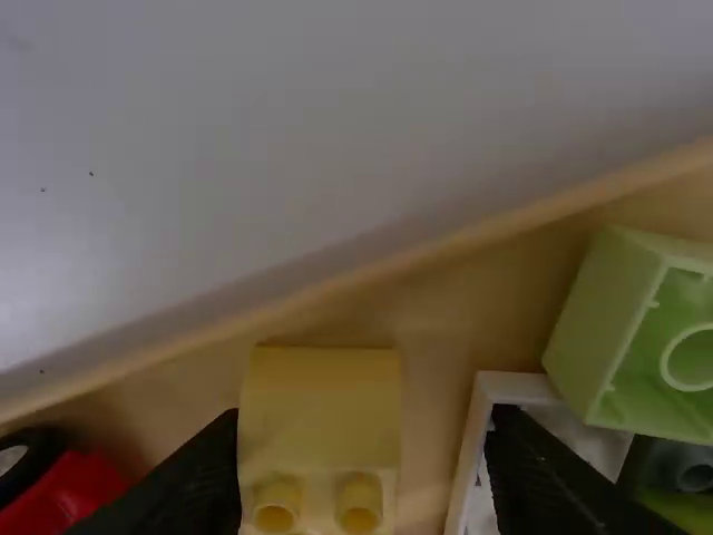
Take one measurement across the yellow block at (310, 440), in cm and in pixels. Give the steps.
True span ≈ 2.7 cm
Endpoints: (238, 440), (399, 440)
Span in the image = 399 − 238 = 161 px
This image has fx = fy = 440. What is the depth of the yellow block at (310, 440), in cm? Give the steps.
Distance = focal length × true span ÷ span in the image = 440 × 2.7 ÷ 161 = 7.4 cm
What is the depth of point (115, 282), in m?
0.096
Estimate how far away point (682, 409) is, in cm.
8.4
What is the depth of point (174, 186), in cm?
8.8
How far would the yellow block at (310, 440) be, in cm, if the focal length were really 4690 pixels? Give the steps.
Distance = focal length × true span ÷ span in the image = 4690 × 2.7 ÷ 161 = 78.7 cm
